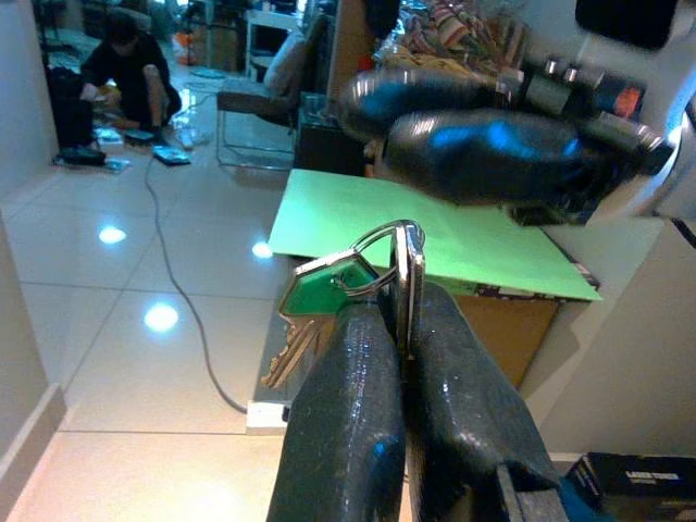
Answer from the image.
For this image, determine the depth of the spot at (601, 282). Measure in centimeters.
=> ~88.6 cm.
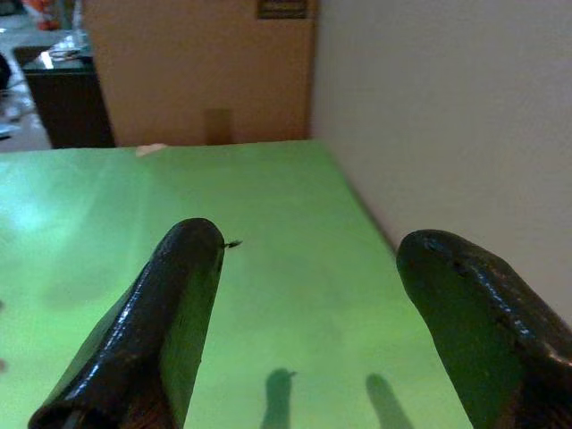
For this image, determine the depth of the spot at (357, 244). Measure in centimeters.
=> ~38.3 cm.
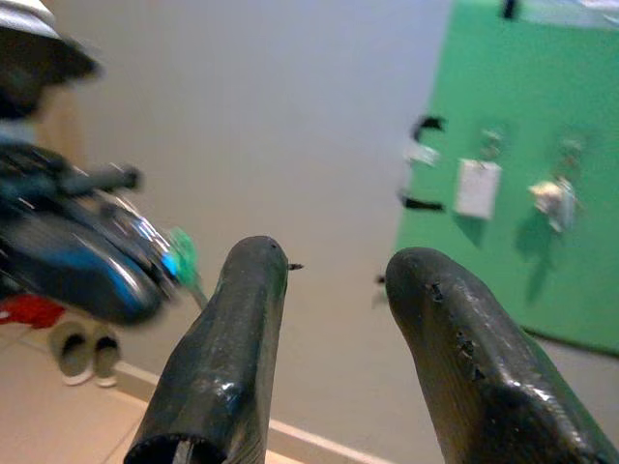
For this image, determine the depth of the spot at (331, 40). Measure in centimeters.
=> ~54.0 cm.
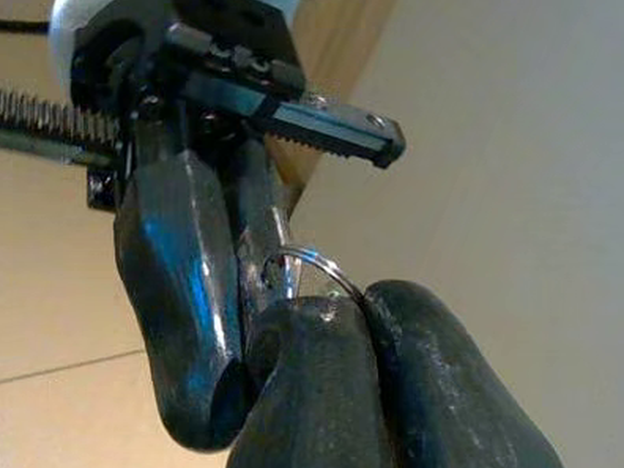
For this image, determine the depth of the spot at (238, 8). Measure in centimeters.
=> ~14.7 cm.
